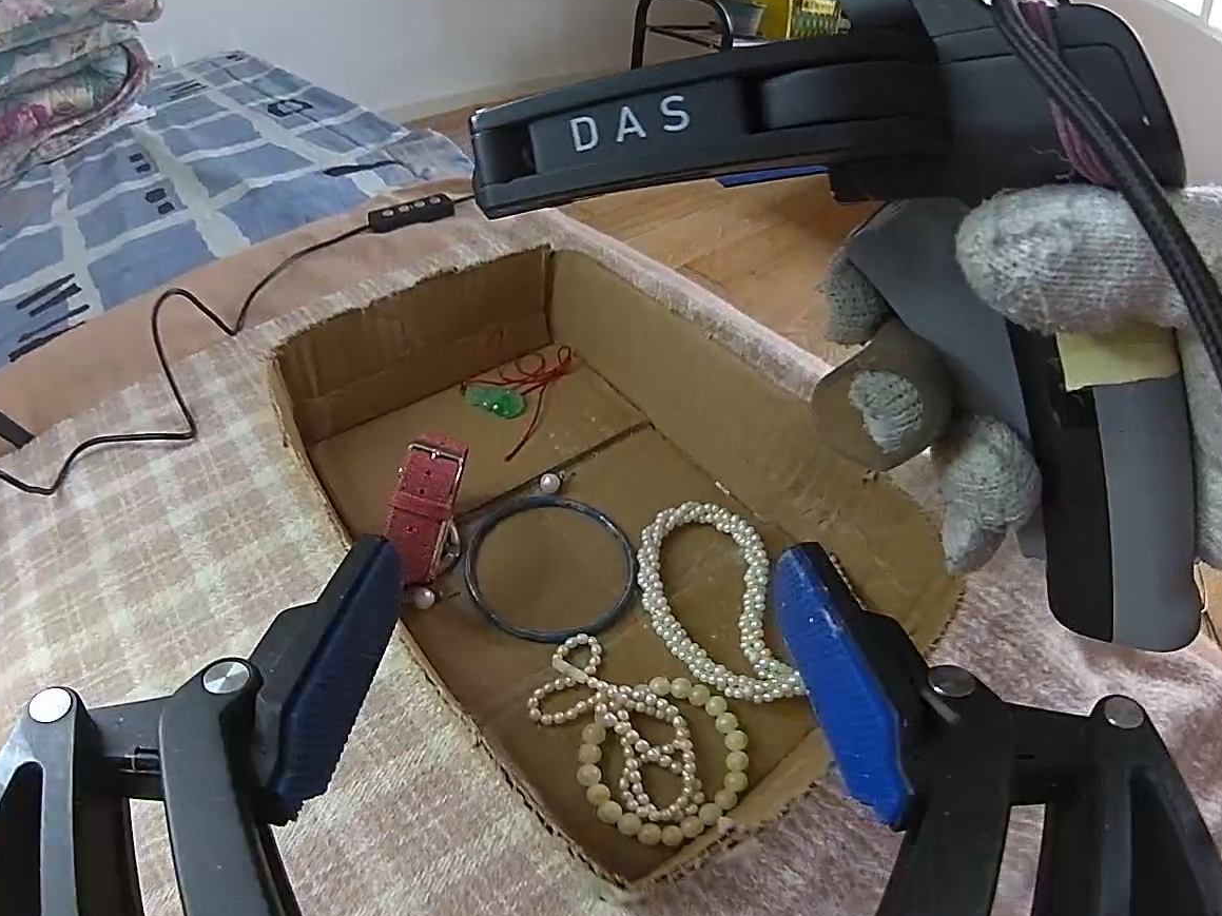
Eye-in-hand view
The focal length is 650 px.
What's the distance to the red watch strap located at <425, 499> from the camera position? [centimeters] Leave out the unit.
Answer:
21.6
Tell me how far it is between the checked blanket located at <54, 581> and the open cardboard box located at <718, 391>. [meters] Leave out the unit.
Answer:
0.333
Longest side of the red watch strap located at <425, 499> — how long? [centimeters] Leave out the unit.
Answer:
5.5
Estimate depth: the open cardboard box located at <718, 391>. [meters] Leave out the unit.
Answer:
0.290
